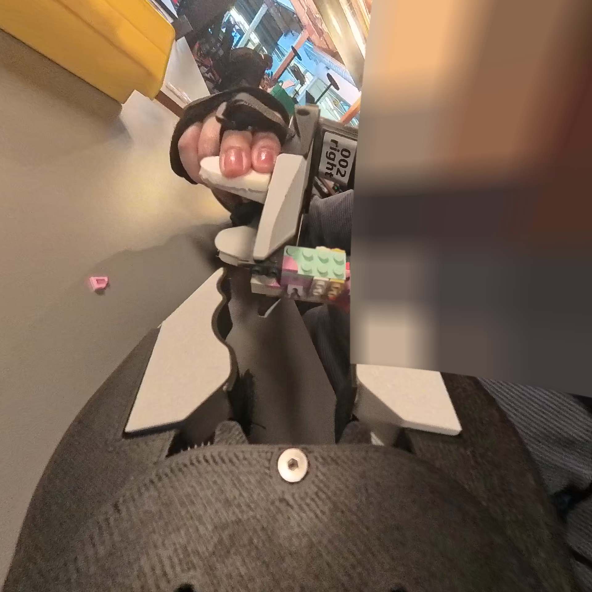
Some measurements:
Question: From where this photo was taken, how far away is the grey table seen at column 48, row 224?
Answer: 0.139 metres, roughly.

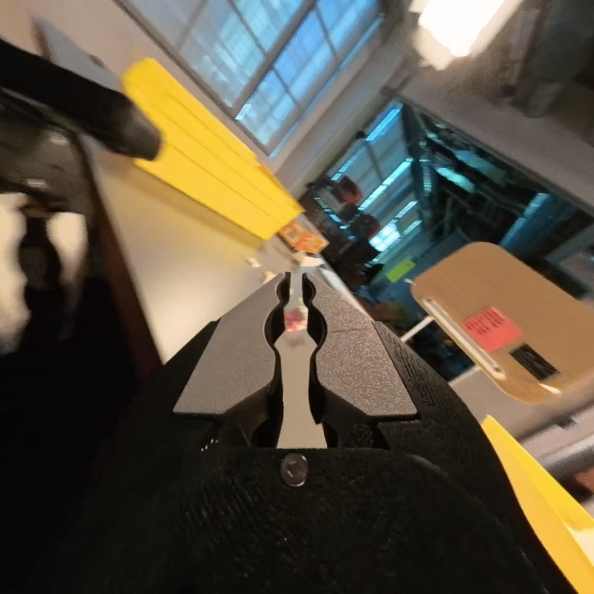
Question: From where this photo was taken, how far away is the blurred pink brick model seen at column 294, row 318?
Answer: 0.322 metres, roughly.

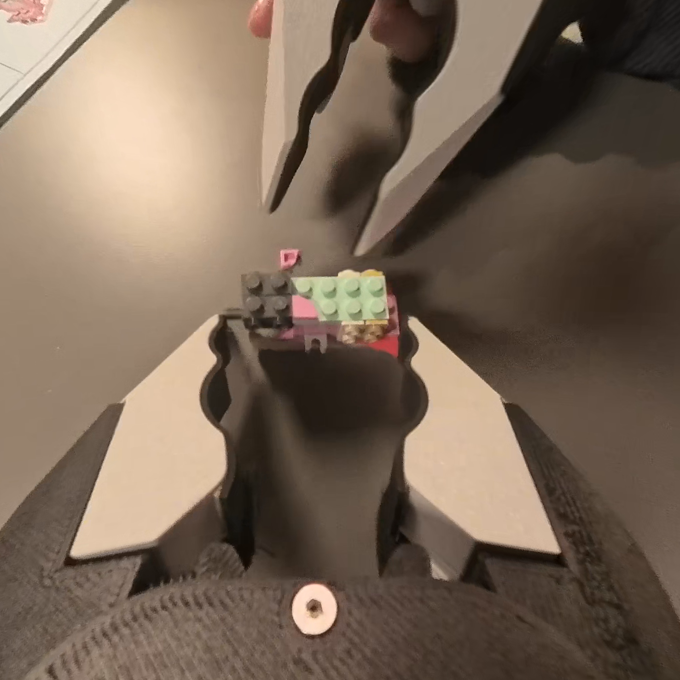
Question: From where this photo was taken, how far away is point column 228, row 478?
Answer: 0.070 metres, roughly.

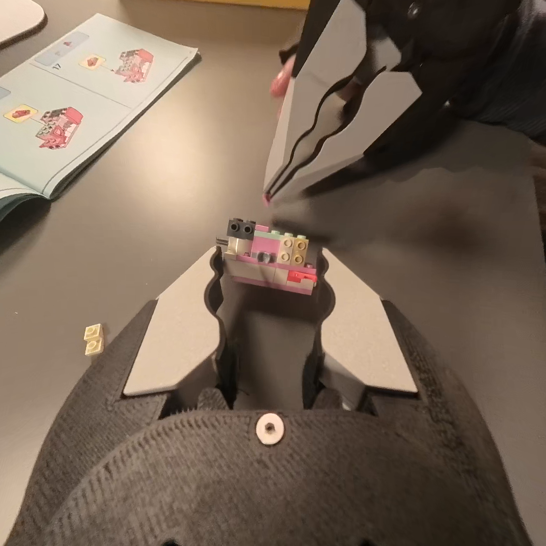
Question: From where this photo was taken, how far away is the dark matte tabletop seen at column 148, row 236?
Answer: 0.161 metres, roughly.

